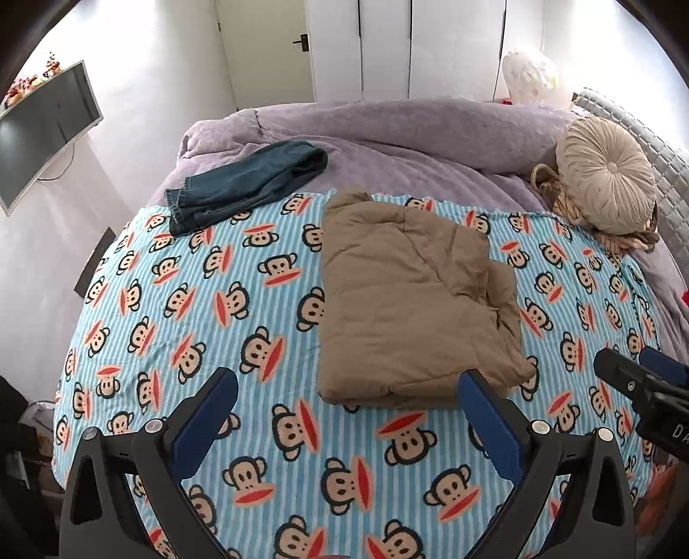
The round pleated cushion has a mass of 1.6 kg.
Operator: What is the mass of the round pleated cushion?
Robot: 1.6 kg
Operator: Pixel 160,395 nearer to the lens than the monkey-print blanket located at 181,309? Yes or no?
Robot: Yes
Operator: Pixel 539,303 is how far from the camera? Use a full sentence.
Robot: Relative to the camera, pixel 539,303 sits at a depth of 0.471 m.
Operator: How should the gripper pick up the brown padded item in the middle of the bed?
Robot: Pinch a fold gently and lift slowly.
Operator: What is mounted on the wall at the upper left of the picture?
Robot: It is a flat screen that looks like a television.
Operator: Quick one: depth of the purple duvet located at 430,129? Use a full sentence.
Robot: Seen from the camera, the purple duvet located at 430,129 lies at a depth of 0.717 m.
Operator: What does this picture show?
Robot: Robot grippers reach over a bed in a bedroom, where folded clothes lie on patterned bedding and a round cushion sits to one side.
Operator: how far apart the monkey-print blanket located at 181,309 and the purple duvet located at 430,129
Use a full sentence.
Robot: From the monkey-print blanket located at 181,309 to the purple duvet located at 430,129 it is 0.868 m.
